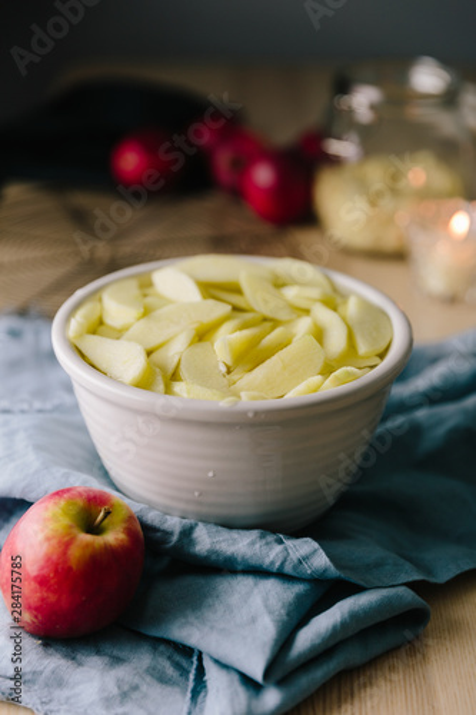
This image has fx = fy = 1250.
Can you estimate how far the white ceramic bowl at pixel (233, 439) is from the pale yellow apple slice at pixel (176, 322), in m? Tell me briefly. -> Close to 0.087 meters.
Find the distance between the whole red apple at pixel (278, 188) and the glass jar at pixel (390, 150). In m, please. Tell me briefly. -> Just about 0.106 meters.
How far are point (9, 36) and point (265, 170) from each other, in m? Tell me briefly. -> roughly 0.358 meters
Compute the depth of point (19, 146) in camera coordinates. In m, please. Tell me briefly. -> Maybe 1.151 meters.
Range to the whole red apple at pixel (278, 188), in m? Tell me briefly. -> Roughly 1.089 meters from the viewpoint.
